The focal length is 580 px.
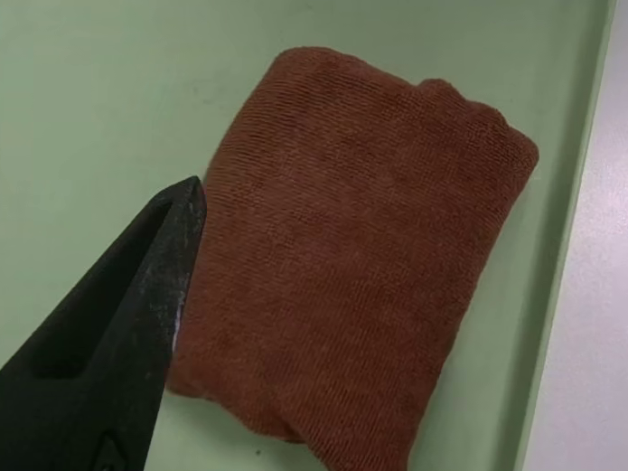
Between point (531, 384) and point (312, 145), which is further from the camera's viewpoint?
point (531, 384)

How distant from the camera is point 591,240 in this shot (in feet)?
0.68

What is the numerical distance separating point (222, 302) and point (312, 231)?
0.104 ft

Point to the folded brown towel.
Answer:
(353, 269)

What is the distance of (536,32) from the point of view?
0.733 feet

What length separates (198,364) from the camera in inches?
6.56

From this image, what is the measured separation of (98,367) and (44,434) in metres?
0.01

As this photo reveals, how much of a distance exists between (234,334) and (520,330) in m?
0.10

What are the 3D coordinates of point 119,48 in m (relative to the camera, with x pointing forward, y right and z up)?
(0.241, -0.077, 0.075)

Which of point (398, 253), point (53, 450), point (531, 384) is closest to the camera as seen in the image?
point (53, 450)

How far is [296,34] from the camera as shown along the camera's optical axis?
234mm

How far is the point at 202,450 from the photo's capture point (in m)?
0.21

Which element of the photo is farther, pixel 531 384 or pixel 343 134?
pixel 531 384

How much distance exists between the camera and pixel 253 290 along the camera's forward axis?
0.16 metres

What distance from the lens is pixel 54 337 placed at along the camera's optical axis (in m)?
0.08

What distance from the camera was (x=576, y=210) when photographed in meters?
0.21

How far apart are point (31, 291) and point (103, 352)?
0.536ft

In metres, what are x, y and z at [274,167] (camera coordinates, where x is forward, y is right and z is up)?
(0.176, -0.011, 0.020)
